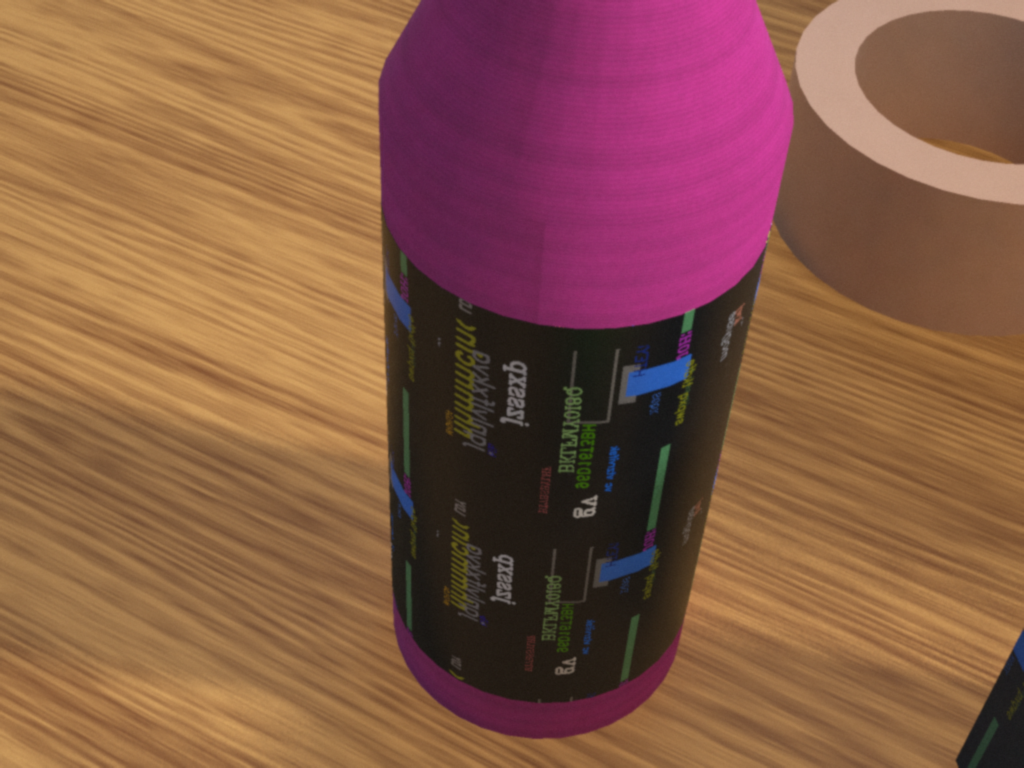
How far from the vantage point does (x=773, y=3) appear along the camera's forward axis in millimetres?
535

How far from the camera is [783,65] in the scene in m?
0.508

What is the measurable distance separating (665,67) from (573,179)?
0.068 ft

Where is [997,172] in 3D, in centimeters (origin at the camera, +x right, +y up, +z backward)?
(13.0, 5.7, -39.2)

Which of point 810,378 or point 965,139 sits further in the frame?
point 965,139

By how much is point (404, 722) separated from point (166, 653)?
57 millimetres

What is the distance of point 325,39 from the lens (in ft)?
1.664

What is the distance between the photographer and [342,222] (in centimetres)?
44.1

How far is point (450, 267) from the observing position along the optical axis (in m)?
0.233

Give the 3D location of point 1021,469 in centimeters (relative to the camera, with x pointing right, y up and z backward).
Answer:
(13.3, -2.2, -38.4)

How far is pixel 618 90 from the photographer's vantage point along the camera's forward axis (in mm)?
210

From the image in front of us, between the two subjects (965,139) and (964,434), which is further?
(965,139)

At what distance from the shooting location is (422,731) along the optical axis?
323 mm

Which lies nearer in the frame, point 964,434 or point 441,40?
point 441,40

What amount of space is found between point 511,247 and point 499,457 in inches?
1.92

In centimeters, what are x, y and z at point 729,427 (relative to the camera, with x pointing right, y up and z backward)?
(5.8, -1.2, -39.0)

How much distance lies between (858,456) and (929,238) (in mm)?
64

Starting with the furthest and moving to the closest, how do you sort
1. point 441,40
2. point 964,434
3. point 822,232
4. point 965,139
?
point 965,139 > point 822,232 > point 964,434 > point 441,40

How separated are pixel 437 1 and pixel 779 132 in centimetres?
5.7

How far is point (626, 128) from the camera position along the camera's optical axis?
0.212m

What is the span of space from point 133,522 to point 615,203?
7.47 inches

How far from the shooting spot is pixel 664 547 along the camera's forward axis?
285 mm

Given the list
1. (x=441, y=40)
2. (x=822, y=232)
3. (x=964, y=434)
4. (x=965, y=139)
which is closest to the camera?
(x=441, y=40)
